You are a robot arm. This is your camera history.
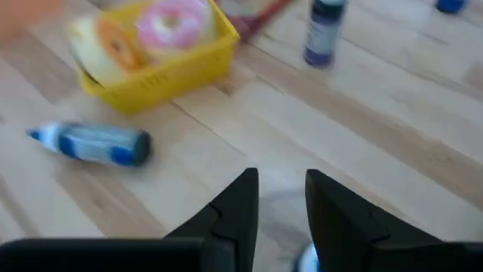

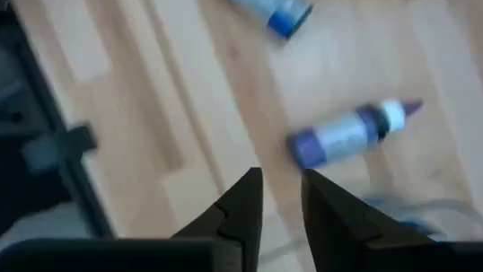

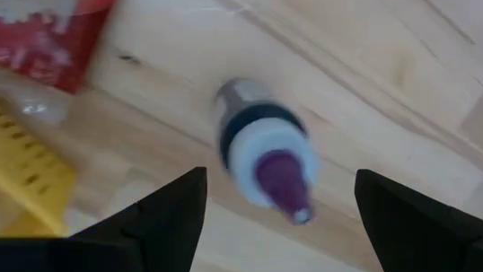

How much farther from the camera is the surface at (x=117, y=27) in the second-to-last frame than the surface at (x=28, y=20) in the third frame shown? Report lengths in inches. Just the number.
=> 4.2
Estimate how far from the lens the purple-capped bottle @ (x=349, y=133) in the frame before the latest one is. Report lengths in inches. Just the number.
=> 8.9
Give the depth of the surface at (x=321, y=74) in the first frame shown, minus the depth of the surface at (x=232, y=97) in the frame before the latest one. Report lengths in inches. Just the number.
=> 2.9
